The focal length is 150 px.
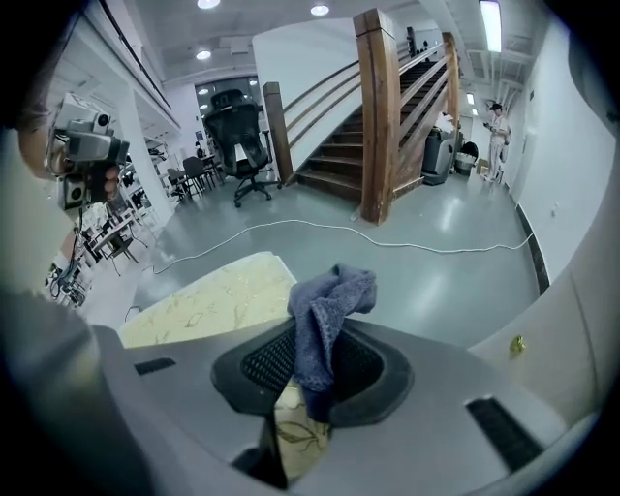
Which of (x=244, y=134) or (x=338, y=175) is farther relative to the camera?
(x=338, y=175)

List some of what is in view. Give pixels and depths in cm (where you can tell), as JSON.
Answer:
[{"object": "wooden staircase", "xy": [387, 125], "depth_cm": 56.7}, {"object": "cloth", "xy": [325, 321]}, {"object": "seat", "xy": [209, 295], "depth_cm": 15.6}]

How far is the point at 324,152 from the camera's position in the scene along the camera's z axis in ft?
5.995

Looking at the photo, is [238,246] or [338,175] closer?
[238,246]

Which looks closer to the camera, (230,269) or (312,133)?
(230,269)

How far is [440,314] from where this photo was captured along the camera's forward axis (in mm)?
448

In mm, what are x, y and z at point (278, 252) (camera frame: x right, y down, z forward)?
(-206, 29, 886)

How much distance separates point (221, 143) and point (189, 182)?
3.068 m

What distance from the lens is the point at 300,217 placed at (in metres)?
1.176

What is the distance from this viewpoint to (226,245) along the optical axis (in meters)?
1.024

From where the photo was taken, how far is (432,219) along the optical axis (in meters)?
0.939

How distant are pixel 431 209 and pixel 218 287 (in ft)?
4.896

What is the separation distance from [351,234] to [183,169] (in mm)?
4323

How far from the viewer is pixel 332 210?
1197 millimetres

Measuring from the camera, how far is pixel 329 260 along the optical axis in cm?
77.6

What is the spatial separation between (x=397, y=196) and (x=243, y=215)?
1507 mm

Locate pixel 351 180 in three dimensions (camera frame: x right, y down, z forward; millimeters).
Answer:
(376, -648, 1333)

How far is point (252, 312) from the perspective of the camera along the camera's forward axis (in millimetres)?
136
